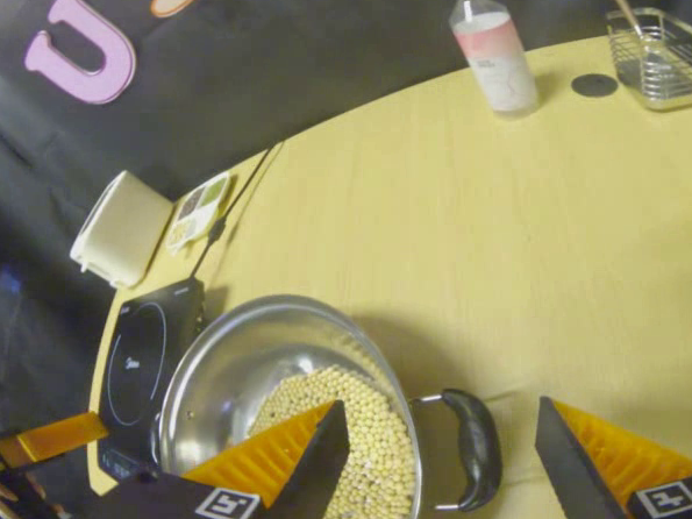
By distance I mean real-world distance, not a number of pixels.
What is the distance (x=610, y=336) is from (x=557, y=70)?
0.384 metres

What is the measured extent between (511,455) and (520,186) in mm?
254

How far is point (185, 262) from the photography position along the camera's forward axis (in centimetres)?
63.3

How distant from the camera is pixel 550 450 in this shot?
0.347 feet

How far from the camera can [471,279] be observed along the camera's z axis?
28.4 cm

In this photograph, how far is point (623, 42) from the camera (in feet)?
0.762

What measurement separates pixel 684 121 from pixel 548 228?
0.200 metres

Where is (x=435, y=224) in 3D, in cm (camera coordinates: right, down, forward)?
(8.3, -3.8, 33.9)

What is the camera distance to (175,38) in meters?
0.433

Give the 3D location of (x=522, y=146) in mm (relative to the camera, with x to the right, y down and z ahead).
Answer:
(171, -132, 326)

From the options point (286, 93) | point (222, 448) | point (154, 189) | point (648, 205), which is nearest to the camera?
point (648, 205)

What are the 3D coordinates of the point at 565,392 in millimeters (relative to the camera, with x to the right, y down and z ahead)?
(135, 99, 193)

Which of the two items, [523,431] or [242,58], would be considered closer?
[523,431]

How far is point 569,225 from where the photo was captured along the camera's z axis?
0.253 metres

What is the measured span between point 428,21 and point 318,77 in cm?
19.7

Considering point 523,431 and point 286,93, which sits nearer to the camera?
point 523,431

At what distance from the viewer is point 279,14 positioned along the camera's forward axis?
0.406m

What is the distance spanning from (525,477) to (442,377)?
10.4 centimetres

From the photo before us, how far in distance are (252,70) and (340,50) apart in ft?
0.471

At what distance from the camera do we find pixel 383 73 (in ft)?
1.641

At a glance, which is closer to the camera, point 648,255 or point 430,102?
point 648,255

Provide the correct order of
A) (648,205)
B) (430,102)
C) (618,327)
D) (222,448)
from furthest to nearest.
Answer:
(430,102)
(222,448)
(648,205)
(618,327)

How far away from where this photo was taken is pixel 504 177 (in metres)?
0.318
